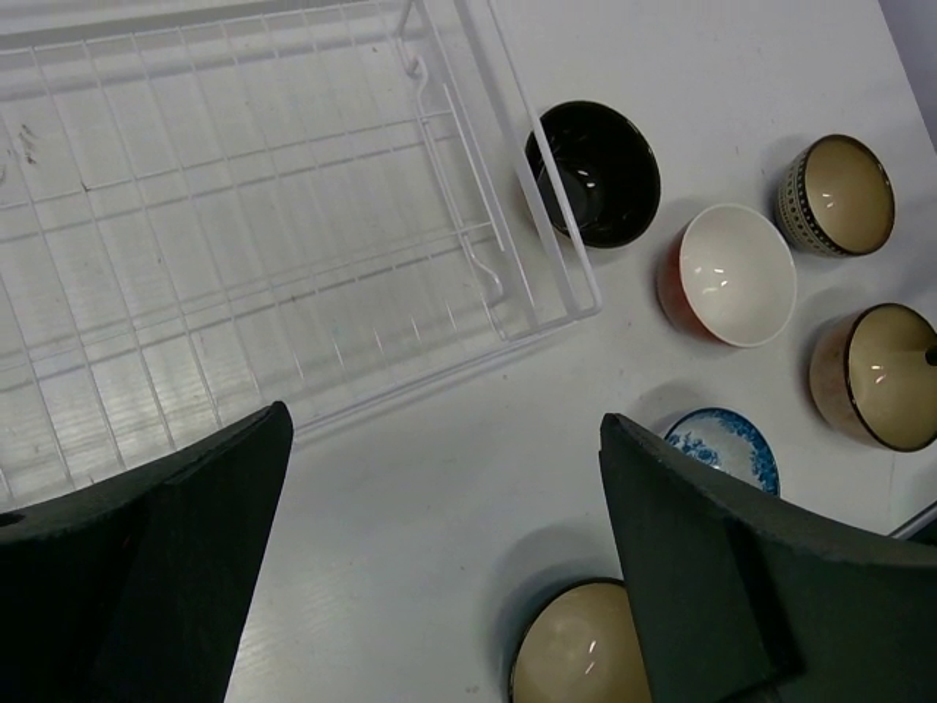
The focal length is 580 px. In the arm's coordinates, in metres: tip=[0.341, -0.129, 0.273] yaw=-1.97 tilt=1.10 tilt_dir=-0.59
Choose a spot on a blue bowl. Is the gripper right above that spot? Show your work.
Blue bowl: at (713, 435)
Where the gripper would land: (332, 445)
Error right in the picture ~ 0.298 m
Error up in the picture ~ 0.012 m
Picture right, in the arm's axes = (cos(yaw), sin(yaw)) = (cos(-1.97), sin(-1.97)) = (-0.389, -0.921)
Picture up, in the arm's axes = (-sin(yaw), cos(yaw)) = (0.921, -0.389)
Move = error right * picture right + error up * picture up = 0.298 * (-0.389, -0.921) + 0.012 * (0.921, -0.389) = (-0.105, -0.279) m
Goal = tip + move = (0.341, -0.129) + (-0.105, -0.279) = (0.236, -0.408) m
Distance to move = sqrt((-0.105)**2 + (-0.279)**2) = 0.298 m
Lined up (within 0.02 m)? 0.298 >= 0.02, so no
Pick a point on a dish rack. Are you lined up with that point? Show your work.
Dish rack: at (255, 213)
Where the gripper would land: (332, 445)
Error right in the picture ~ -0.061 m
Error up in the picture ~ 0.157 m
Picture right, in the arm's axes = (cos(yaw), sin(yaw)) = (cos(-1.97), sin(-1.97)) = (-0.389, -0.921)
Picture up, in the arm's axes = (-sin(yaw), cos(yaw)) = (0.921, -0.389)
Move = error right * picture right + error up * picture up = -0.061 * (-0.389, -0.921) + 0.157 * (0.921, -0.389) = (0.168, -0.005) m
Goal = tip + move = (0.341, -0.129) + (0.168, -0.005) = (0.509, -0.134) m
Distance to move = sqrt(0.168**2 + (-0.005)**2) = 0.168 m
Lined up (within 0.02 m)? 0.168 >= 0.02, so no
